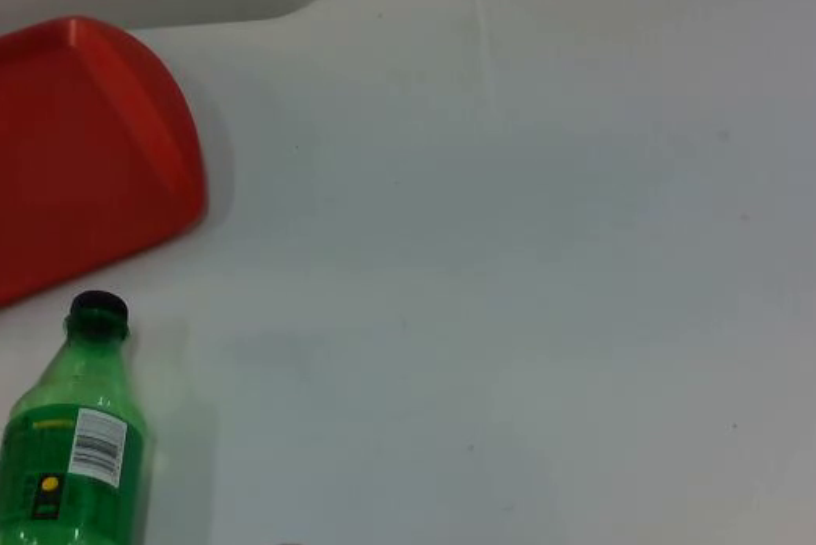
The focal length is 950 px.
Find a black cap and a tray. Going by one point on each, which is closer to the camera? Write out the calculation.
Black cap: at (98, 314), depth ≈ 47.8 cm
Tray: at (27, 157), depth ≈ 62.6 cm
Comparison: 47.8 < 62.6
Answer: black cap
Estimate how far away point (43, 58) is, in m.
0.697
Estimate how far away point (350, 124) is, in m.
0.629
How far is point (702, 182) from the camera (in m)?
0.569
